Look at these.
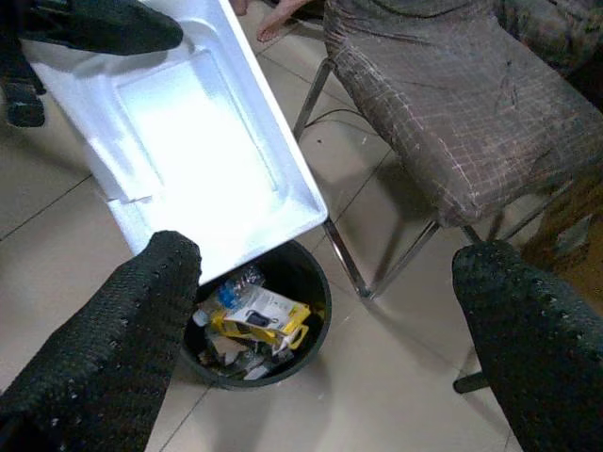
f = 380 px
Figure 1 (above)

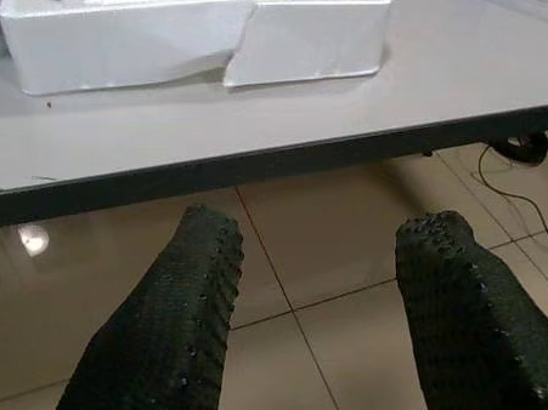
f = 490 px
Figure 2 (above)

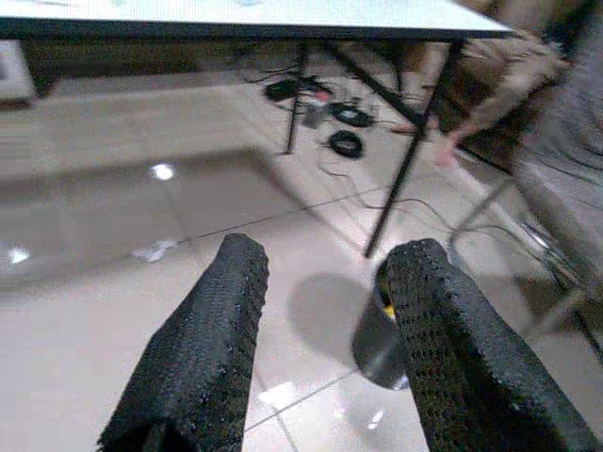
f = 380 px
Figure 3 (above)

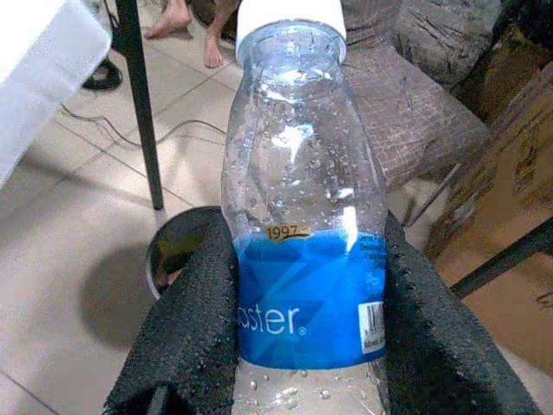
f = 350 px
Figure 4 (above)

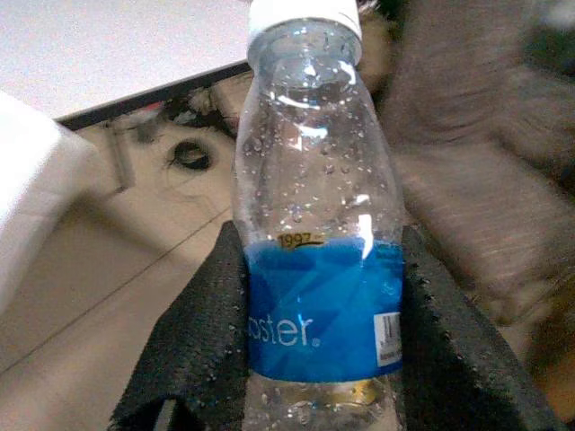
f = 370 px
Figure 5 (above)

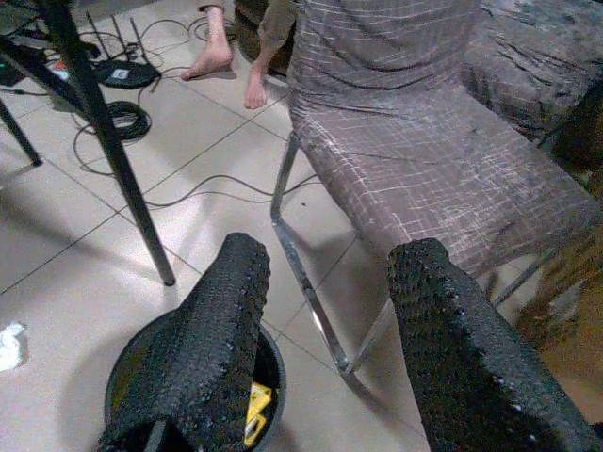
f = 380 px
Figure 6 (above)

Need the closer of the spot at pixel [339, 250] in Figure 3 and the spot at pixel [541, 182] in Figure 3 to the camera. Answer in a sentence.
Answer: Pretty sure it's the spot at pixel [541, 182] in Figure 3.
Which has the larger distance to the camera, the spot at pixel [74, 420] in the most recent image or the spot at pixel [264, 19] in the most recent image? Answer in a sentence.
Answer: The spot at pixel [264, 19] in the most recent image is the farther one.
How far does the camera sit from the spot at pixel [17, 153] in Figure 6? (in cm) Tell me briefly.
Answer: Around 109.1 cm.
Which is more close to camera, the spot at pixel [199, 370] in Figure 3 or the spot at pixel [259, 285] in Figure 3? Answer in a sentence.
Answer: The spot at pixel [199, 370] in Figure 3 is closer.
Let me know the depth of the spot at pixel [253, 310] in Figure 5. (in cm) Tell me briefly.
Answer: 7.5 cm from the camera.
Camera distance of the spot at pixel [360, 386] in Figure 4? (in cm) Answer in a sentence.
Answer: It's roughly 6.8 cm from the lens.
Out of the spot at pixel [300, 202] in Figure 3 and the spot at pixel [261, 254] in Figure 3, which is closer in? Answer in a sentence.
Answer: The spot at pixel [261, 254] in Figure 3 is closest.
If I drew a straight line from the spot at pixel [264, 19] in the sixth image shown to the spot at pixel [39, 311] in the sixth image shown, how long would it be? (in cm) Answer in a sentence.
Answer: It comes to 95.9 cm.
